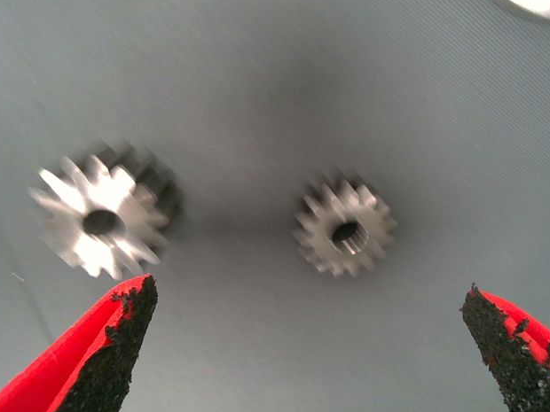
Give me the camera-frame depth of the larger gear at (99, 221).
14.4 cm
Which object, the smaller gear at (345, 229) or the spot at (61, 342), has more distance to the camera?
the smaller gear at (345, 229)
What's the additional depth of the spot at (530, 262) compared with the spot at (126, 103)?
4.5 cm
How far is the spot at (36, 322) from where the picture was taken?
19.6 cm
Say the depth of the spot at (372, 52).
14.5 cm
